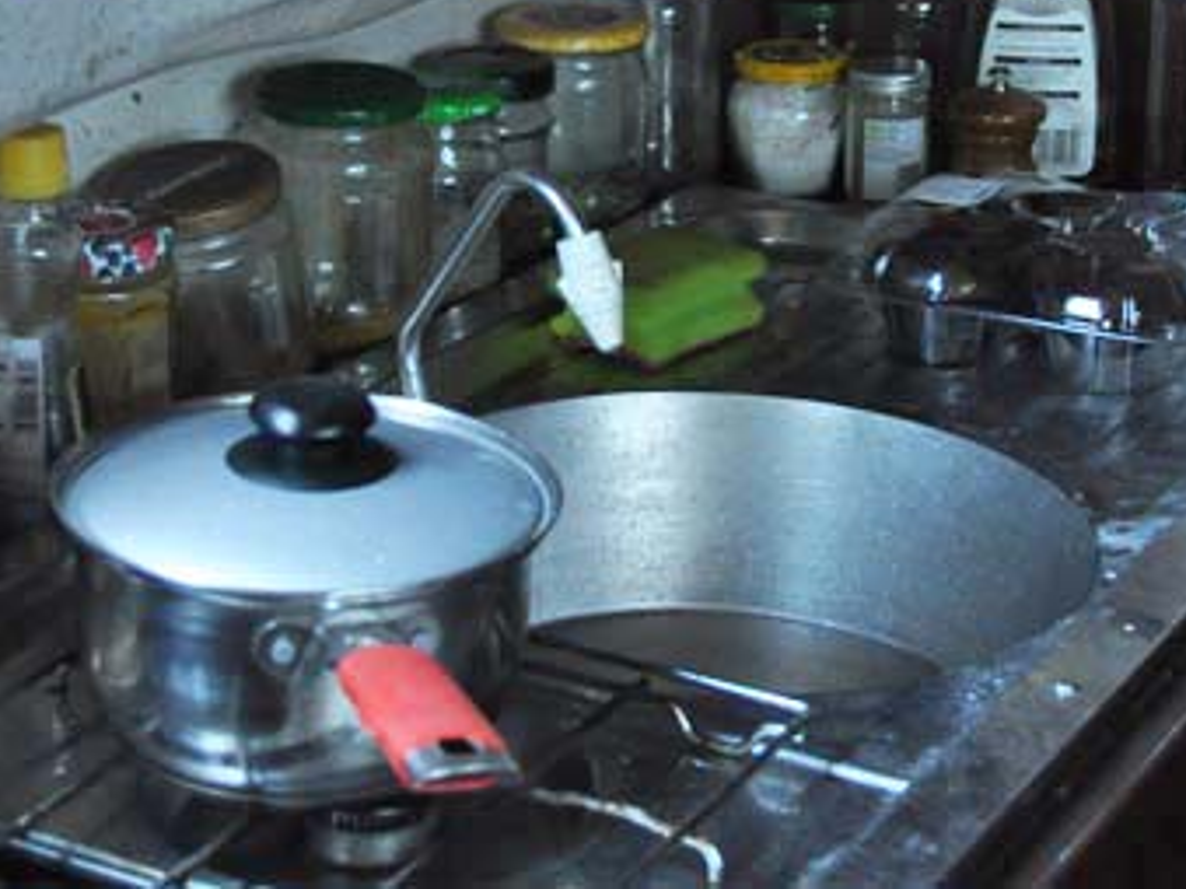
The width of the saucepan is 16 centimeters.
Of the stainless steel sink basin and the saucepan, nearest the camera position is the saucepan.
